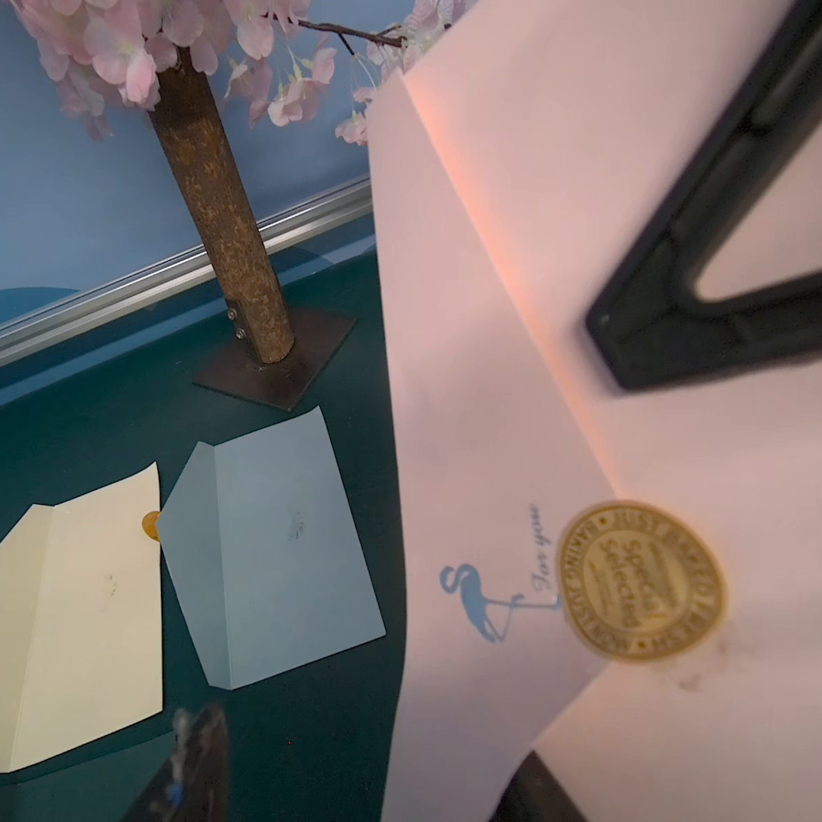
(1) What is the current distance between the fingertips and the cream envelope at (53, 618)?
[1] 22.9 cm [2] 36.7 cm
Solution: 2
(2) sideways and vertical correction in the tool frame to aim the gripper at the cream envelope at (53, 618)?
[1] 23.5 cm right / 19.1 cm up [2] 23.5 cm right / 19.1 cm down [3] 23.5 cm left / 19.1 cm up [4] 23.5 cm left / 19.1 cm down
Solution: 4
